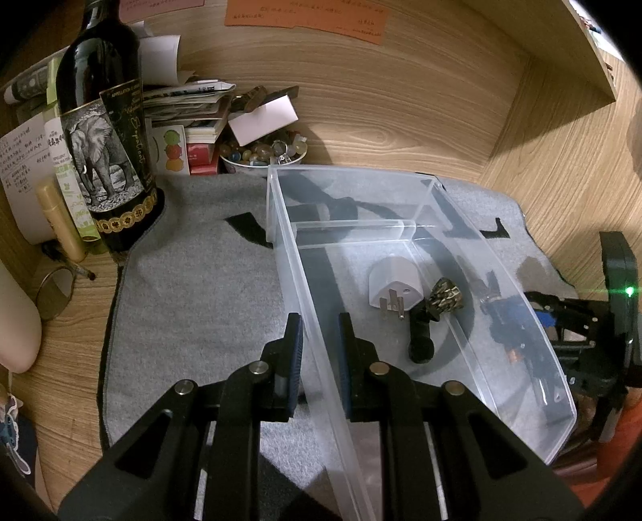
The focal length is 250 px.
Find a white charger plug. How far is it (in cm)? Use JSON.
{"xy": [395, 283], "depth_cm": 16.7}
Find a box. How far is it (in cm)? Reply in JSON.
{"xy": [335, 221], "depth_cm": 22.4}
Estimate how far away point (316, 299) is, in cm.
19.2
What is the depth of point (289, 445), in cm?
11.6
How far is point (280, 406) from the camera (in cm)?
6.4
